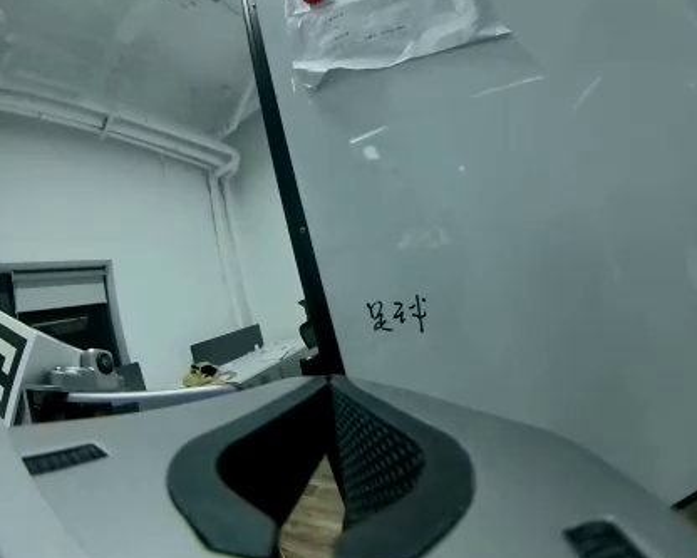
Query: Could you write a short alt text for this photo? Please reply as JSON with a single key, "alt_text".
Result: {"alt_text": "Wide-angle view past a gripper in a pale room, facing a large glossy board with handwriting on it"}
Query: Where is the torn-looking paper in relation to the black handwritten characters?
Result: The paper is on the board, above the handwritten characters.
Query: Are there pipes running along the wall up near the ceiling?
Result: Yes, there are.
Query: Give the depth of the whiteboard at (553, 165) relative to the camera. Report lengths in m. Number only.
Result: 0.15
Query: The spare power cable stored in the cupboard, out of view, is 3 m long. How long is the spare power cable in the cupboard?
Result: 3 m
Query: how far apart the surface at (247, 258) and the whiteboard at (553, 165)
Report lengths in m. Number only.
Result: 2.64
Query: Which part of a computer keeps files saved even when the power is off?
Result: The storage drive, such as an SSD
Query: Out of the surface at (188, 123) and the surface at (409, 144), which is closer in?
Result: surface at (409, 144)
